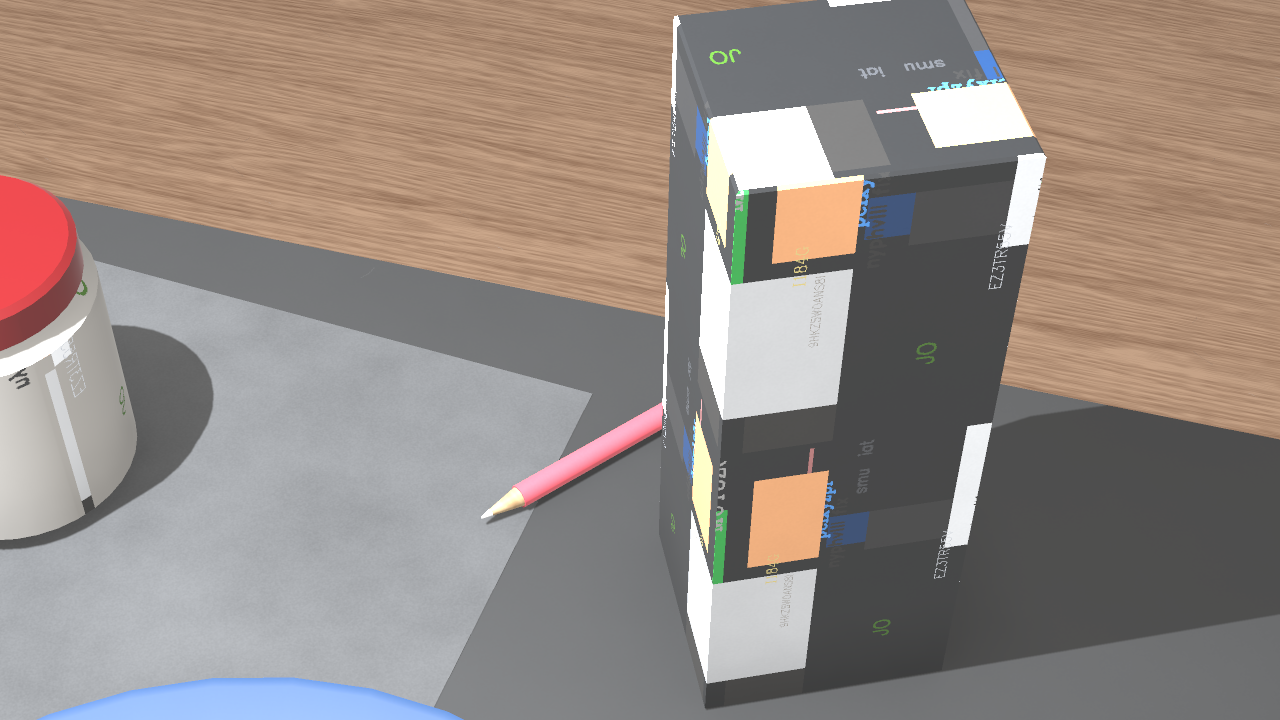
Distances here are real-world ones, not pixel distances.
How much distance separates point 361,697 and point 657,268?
3.977ft

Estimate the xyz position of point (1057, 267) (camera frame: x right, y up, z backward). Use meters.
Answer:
(0.365, 0.081, -1.770)

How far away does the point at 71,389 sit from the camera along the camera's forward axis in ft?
1.974

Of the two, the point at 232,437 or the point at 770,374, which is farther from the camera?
the point at 232,437

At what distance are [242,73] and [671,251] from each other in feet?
4.837

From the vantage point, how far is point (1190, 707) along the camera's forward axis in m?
0.597

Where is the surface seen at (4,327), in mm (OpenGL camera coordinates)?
(-180, 9, -573)

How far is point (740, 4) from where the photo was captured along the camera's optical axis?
6.663ft

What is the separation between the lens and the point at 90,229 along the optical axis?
0.736m

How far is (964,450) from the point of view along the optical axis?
0.531 metres

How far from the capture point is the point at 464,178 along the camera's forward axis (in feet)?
6.044

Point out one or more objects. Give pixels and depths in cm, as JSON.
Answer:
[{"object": "box", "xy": [833, 332], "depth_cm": 48.8}]

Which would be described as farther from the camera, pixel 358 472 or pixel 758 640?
pixel 358 472

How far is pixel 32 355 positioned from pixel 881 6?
0.264m

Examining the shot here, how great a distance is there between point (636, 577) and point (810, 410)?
0.140m

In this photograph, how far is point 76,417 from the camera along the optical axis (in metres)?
0.609

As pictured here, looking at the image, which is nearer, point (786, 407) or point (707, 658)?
point (786, 407)

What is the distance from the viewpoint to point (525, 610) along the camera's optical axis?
0.619 meters
